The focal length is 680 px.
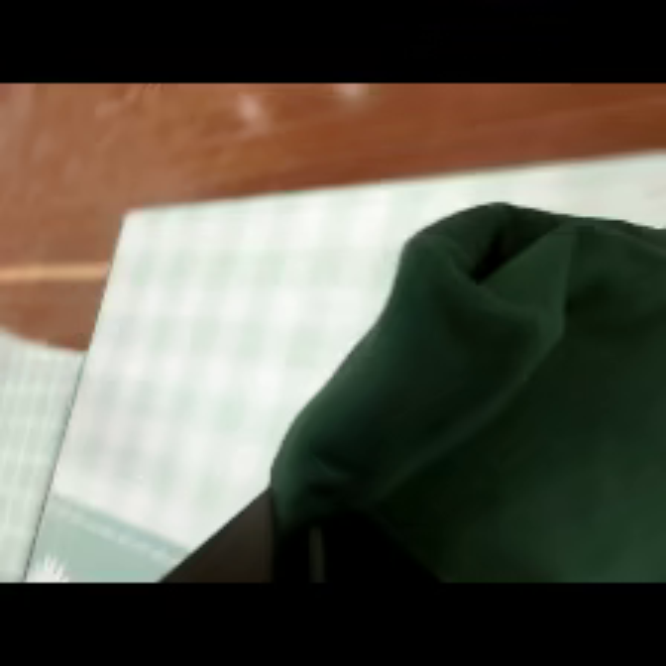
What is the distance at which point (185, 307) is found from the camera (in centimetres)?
75.9

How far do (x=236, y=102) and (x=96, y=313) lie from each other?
323mm

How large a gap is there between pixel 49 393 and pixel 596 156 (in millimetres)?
724

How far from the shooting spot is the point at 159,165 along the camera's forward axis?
2.890 ft

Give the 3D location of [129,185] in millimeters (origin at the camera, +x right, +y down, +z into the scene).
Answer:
(-215, -249, 919)

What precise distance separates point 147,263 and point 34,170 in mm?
437

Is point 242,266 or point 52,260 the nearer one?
point 242,266

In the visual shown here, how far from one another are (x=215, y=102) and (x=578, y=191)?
49.0 centimetres

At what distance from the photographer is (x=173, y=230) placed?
81.0 centimetres

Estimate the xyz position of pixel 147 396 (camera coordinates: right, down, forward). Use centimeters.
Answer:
(-15.9, 3.0, 76.5)

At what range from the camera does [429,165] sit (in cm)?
59.1

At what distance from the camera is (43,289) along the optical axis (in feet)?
3.338

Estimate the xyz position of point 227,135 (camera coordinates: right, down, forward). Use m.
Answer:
(-0.072, -0.275, 0.797)

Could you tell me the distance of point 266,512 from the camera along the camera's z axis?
0.167 metres

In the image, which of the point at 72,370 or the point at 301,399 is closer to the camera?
the point at 301,399

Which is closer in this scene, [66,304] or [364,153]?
[364,153]

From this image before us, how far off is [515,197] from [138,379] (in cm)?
45.8

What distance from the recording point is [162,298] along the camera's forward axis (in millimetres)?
793

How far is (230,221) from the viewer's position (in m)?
0.744

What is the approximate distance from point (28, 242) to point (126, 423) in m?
0.469

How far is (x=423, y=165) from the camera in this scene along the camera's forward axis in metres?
0.596
